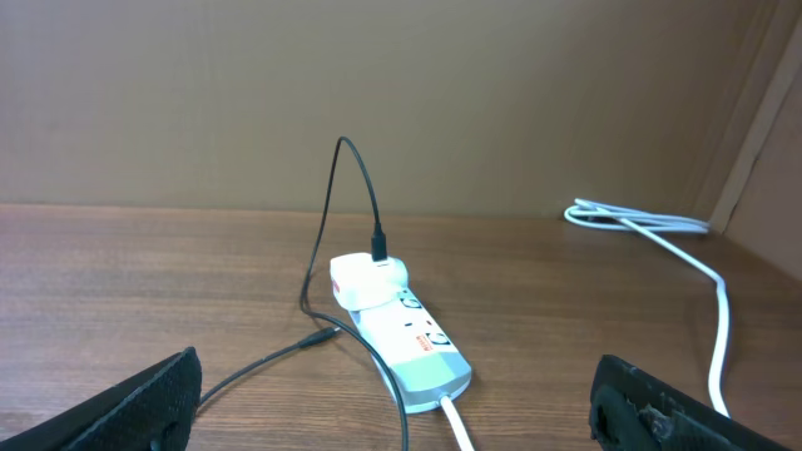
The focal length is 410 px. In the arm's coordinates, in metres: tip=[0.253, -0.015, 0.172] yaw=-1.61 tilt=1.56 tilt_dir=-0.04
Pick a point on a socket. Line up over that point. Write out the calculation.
Socket: pixel (407, 337)
Where the gripper would land: below the image
Offset right in the image ≈ 0.017 m
Offset up in the image ≈ 0.201 m
Image right, in the arm's axes = (cos(yaw), sin(yaw)) = (cos(-1.61), sin(-1.61)) = (-0.039, -0.999)
Image up, in the arm's axes = (-sin(yaw), cos(yaw)) = (0.999, -0.039)
Move = offset right × image right + offset up × image up = 0.017 × (-0.039, -0.999) + 0.201 × (0.999, -0.039) = (0.200, -0.025) m
Target = tip + move = (0.253, -0.015) + (0.200, -0.025) = (0.453, -0.040) m
Length of the move = √(0.200² + (-0.025)²) = 0.202 m
Lined up before the move (within 0.02 m)? 0.202 ≥ 0.02, so no
